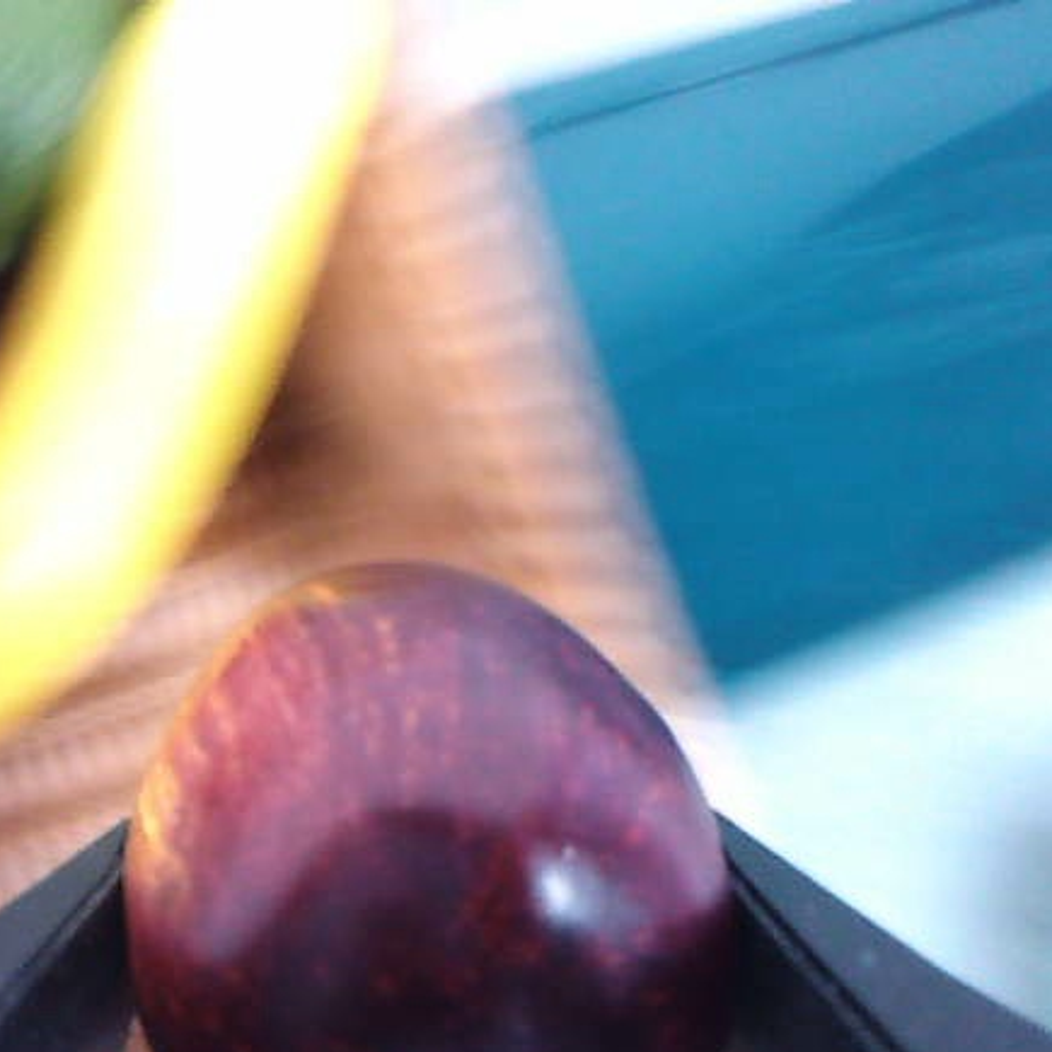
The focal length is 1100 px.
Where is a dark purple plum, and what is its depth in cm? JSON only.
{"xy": [431, 925], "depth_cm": 8.8}
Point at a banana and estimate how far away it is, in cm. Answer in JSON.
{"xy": [124, 385], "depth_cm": 20.1}
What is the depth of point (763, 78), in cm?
28.8
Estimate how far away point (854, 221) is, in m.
0.289
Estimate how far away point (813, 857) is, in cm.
27.3
